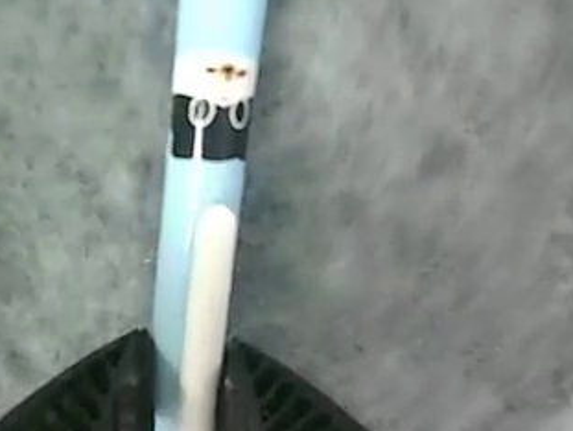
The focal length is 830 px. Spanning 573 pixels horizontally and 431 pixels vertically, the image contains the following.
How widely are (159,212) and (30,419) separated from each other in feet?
0.115

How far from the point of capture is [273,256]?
4.89 inches

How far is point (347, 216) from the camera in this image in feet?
0.403

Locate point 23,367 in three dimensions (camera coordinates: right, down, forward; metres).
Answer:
(-0.041, 0.024, 0.127)

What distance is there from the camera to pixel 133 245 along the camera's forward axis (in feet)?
0.400

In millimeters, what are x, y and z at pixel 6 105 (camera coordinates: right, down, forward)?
(-39, -15, 114)

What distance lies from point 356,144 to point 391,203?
10 millimetres

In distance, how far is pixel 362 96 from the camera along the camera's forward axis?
11.7 cm

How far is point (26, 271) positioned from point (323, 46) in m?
0.054

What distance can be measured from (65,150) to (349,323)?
1.96 inches

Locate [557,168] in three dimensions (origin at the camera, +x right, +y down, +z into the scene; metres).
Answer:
(0.039, -0.007, 0.122)

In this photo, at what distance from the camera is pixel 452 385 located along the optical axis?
0.132 metres

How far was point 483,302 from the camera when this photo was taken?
128 mm

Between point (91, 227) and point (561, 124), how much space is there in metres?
0.069

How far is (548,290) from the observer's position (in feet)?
0.420

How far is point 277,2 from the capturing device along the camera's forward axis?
0.113 meters

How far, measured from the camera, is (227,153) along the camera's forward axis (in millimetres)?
110
